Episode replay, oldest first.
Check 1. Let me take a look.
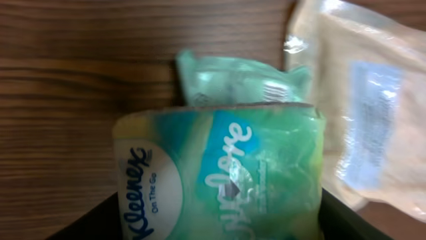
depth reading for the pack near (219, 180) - 2.4 inches.
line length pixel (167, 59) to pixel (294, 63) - 3.2 inches.
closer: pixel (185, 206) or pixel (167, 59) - Pixel (185, 206).
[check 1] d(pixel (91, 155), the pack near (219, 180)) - 4.2 inches.
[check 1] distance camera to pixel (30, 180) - 5.2 inches.
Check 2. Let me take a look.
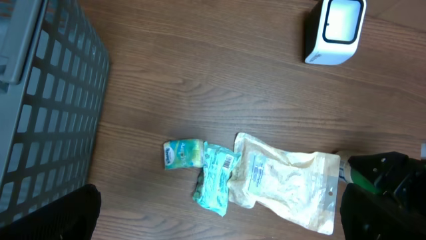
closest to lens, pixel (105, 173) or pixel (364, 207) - Pixel (364, 207).
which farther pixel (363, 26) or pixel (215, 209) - Pixel (363, 26).
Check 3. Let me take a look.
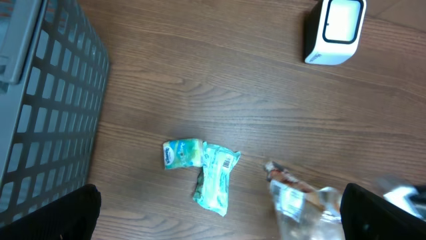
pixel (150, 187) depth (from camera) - 17.1 inches.
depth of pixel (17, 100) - 7.7 inches.
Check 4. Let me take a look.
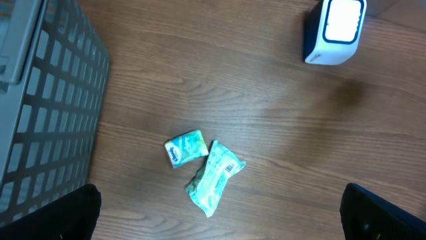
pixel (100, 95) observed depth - 15.4 inches.
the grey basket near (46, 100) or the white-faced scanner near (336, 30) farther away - The white-faced scanner.
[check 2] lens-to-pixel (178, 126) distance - 17.6 inches.
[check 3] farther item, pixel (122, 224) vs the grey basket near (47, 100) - Pixel (122, 224).
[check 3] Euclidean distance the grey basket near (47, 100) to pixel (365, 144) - 23.2 inches.
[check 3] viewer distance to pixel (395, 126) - 19.5 inches.
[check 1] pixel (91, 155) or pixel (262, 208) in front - Pixel (262, 208).
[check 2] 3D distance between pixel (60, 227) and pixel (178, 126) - 14.6 inches.
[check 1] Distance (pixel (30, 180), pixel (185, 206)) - 5.0 inches.
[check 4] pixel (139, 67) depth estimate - 17.5 inches.
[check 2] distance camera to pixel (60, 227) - 3.0 inches.
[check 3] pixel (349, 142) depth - 18.9 inches.
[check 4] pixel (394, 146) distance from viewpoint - 19.3 inches.
